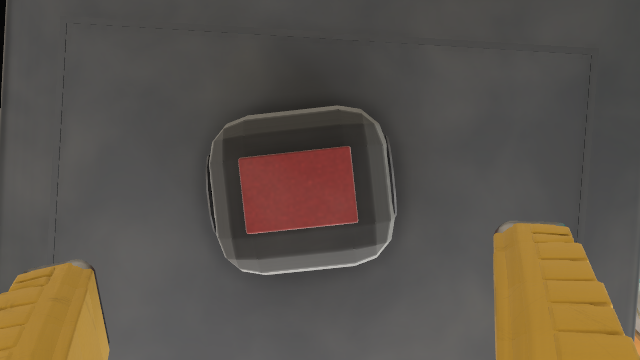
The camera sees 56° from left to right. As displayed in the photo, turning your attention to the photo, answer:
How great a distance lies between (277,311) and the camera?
0.925 feet

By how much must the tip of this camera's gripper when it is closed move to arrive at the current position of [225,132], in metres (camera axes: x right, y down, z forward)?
(-0.032, -0.050, 0.077)

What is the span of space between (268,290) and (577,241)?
145mm

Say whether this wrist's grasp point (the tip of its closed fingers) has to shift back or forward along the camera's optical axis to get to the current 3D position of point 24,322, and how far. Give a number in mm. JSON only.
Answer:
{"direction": "back", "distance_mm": 39}

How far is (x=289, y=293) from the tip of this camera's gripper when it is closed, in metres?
0.119

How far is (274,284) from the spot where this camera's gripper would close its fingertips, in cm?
11.9

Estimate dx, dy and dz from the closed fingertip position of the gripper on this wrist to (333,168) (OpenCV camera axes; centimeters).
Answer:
(1.2, -3.5, 6.6)

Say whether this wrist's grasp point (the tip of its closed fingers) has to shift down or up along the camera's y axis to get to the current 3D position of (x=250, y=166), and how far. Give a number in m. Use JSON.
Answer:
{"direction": "up", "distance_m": 0.036}

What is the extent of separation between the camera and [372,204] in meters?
0.236

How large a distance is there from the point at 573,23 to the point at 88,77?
0.227m

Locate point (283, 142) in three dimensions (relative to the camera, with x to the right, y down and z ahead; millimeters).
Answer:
(-14, -15, 235)

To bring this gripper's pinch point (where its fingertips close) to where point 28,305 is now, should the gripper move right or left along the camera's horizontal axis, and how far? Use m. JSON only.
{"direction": "left", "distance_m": 0.059}

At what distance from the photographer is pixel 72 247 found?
0.284 meters

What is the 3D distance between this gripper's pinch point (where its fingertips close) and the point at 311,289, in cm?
11.8

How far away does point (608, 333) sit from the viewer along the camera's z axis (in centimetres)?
10.1

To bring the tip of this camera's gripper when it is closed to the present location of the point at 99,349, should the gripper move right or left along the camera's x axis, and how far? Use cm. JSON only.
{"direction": "left", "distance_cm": 4.9}

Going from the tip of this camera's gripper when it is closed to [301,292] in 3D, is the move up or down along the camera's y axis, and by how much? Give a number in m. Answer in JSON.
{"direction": "down", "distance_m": 0.023}

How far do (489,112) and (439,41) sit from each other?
40mm

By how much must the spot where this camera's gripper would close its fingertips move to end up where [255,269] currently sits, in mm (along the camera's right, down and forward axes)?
(-20, 6, 78)

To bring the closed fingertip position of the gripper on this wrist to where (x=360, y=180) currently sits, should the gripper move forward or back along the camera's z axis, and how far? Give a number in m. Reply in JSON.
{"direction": "forward", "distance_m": 0.069}
